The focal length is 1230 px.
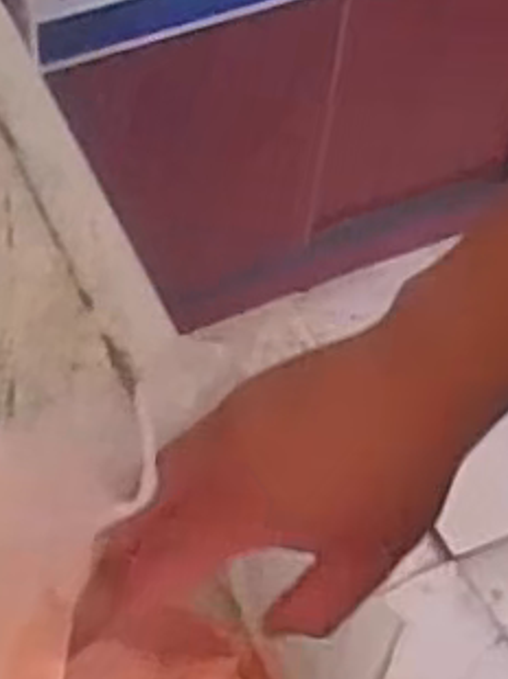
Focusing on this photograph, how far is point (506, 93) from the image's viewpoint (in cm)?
160.7

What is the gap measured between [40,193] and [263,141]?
0.83 metres

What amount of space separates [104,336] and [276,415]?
0.20m

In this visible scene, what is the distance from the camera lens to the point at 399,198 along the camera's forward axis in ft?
5.58

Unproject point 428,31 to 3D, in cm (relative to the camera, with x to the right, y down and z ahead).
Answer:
(20.3, -36.0, 145.1)

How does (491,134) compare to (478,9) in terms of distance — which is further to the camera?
(491,134)

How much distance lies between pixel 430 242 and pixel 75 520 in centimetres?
143.6

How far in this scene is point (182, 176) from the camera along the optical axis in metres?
1.53

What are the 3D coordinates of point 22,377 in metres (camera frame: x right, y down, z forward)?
(-0.117, 0.019, 0.620)

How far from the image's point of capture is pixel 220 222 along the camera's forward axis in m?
1.61

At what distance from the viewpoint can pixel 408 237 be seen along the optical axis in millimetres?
1770

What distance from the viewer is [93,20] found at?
115.2cm

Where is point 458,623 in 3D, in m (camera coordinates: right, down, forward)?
(0.248, 0.344, 1.492)

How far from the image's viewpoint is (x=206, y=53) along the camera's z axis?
4.316ft

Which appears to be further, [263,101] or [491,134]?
[491,134]

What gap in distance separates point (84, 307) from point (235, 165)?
89.9 centimetres

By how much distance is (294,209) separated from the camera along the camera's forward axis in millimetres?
1628

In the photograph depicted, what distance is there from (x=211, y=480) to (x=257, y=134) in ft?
3.51

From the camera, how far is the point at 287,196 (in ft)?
5.25

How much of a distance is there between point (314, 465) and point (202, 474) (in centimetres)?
4.1
